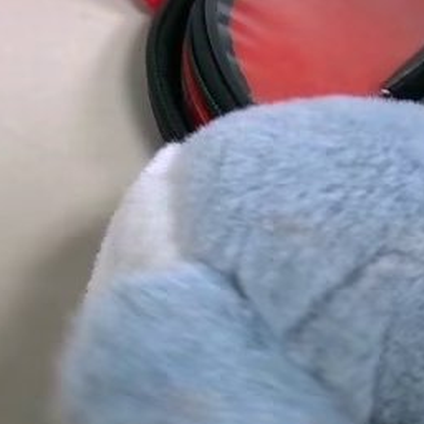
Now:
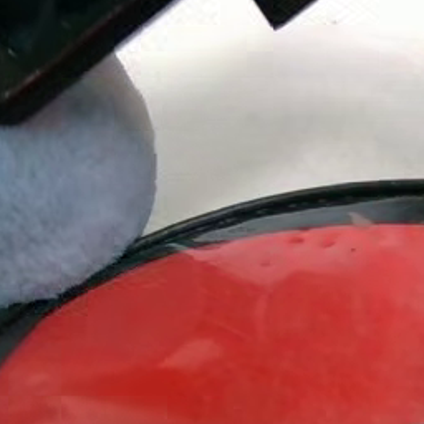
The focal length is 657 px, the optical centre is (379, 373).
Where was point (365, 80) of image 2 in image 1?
out of view
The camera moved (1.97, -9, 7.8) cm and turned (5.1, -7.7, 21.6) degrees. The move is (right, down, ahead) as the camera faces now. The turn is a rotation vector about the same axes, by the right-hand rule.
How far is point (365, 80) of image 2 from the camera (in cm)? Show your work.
In image 1: out of view, so can't triangulate
Depth by eye ≈ 23.2 cm
